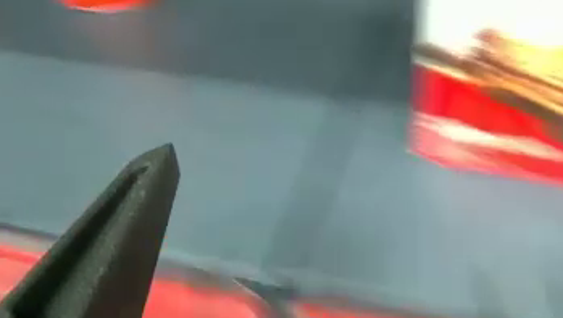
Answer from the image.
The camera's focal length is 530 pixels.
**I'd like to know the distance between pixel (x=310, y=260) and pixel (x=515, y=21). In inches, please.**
4.8

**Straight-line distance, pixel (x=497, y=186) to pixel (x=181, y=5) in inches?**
9.3

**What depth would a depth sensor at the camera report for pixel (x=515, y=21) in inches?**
7.3

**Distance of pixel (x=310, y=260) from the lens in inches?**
8.6

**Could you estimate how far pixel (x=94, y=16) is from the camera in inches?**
14.1

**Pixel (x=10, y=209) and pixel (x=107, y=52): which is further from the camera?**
pixel (x=107, y=52)

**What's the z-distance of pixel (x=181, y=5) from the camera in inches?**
14.2

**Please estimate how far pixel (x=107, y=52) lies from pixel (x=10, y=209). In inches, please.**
4.7

